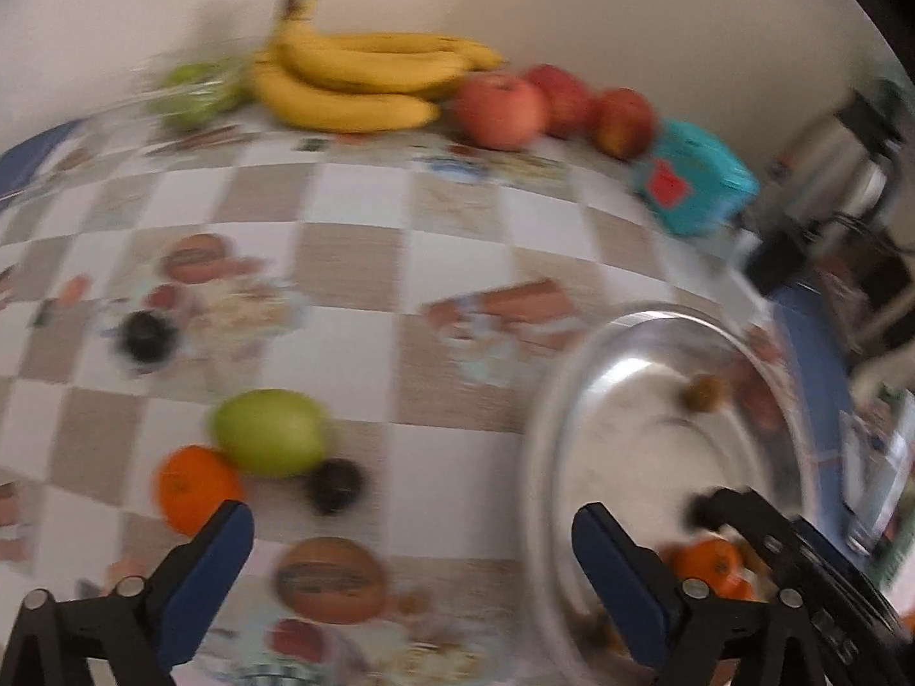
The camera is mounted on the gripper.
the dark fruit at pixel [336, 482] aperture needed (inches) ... 1
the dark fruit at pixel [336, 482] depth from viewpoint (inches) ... 6
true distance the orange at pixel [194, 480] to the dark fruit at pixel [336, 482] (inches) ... 2
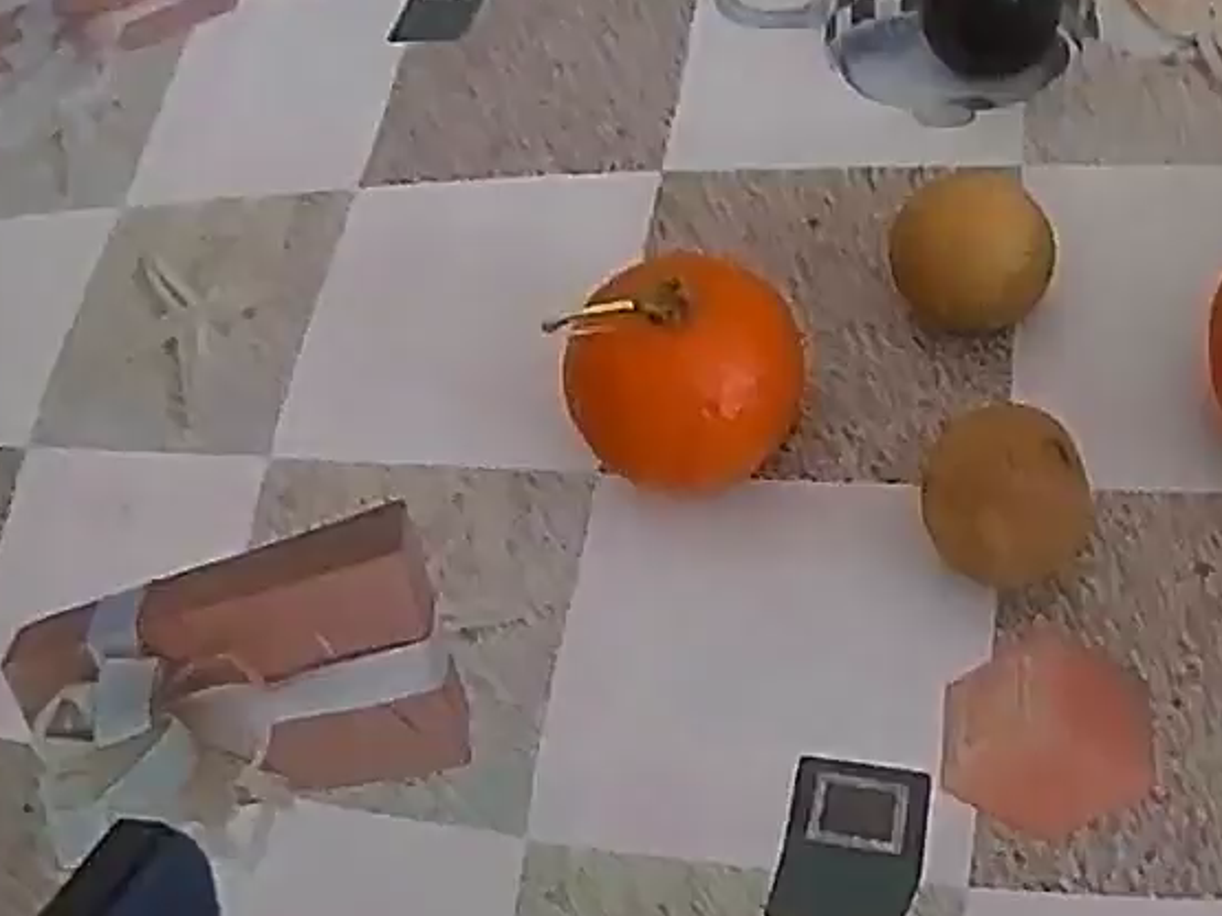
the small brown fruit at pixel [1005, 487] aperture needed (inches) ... 1
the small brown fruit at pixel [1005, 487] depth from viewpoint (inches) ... 7
